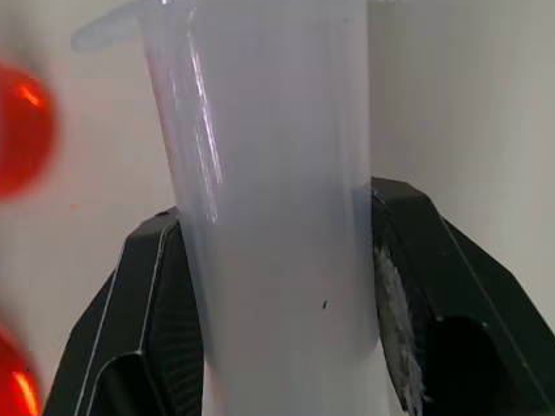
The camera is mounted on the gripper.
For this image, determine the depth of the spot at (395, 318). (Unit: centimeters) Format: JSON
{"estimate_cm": 7.6}

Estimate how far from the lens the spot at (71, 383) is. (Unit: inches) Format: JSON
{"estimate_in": 2.3}

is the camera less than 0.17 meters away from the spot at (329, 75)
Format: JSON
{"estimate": true}

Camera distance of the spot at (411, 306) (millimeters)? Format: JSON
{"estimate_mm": 69}

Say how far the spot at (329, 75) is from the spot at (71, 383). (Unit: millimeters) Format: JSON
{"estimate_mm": 55}

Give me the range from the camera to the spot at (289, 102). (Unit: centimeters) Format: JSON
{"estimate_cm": 7.7}

